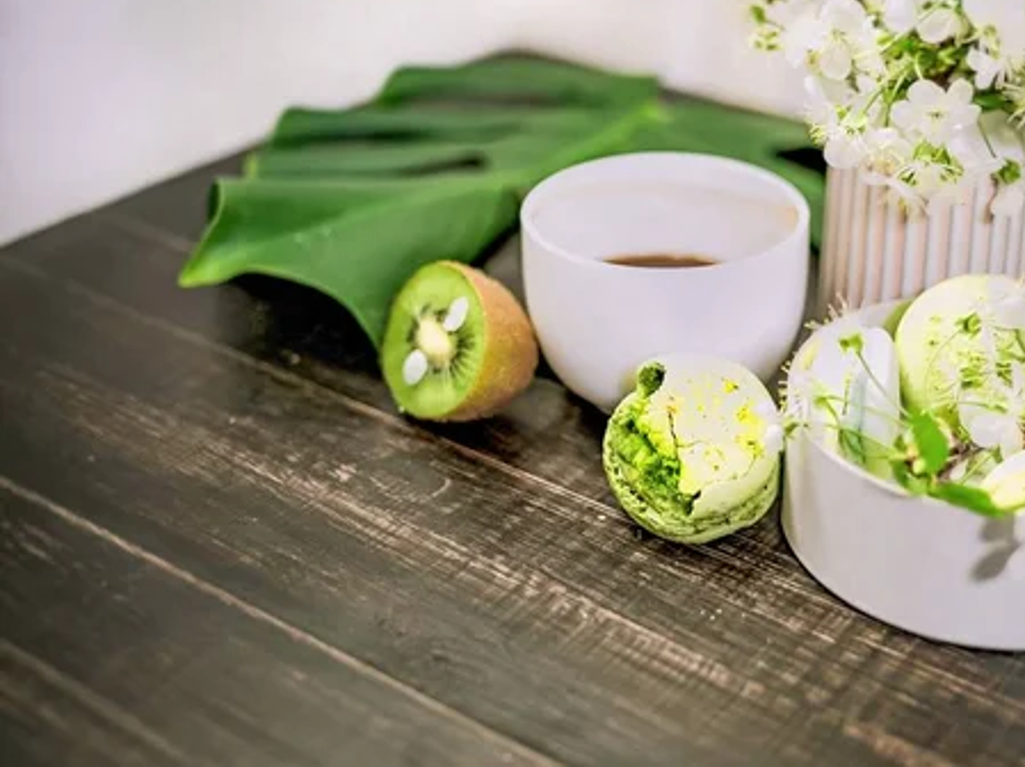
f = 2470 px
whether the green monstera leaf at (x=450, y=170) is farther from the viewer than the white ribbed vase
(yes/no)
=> Yes.
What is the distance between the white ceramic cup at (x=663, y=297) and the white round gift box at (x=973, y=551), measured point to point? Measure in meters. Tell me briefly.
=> Best guess: 0.130 m.
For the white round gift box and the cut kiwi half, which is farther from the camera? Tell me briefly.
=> The cut kiwi half, I'd say.
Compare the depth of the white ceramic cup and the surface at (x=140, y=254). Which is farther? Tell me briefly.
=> The surface at (x=140, y=254) sits farther back.
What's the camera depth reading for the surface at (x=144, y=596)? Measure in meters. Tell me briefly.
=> Around 0.695 m.
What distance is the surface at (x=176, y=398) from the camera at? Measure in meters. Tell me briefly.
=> That's 0.791 m.
